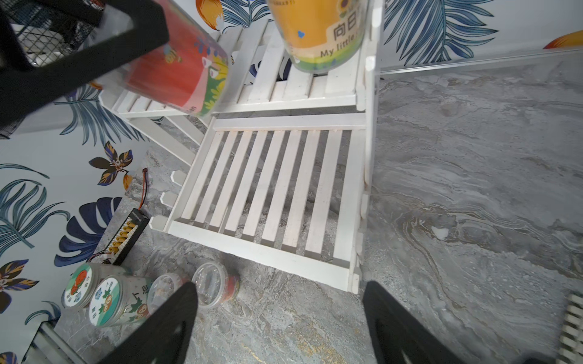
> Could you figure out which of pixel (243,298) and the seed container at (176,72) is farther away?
Pixel (243,298) is farther.
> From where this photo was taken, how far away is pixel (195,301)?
Somewhere near 9.4 cm.
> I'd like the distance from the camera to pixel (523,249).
27.5 cm or so.
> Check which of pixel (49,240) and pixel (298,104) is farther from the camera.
Pixel (49,240) is further.
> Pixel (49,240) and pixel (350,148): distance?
roughly 78.2 cm
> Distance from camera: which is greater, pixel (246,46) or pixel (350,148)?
Pixel (350,148) is more distant.
